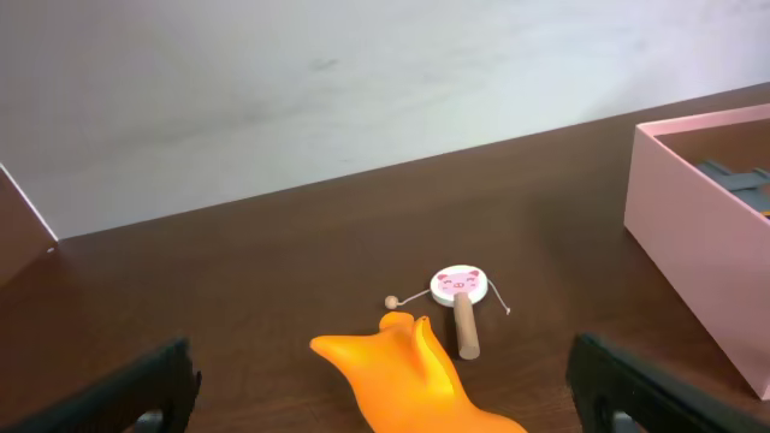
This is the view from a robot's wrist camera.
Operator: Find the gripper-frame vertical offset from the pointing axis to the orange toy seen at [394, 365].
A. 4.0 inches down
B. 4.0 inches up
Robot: A.
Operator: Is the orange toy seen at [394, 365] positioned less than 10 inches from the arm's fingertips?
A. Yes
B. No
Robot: A.
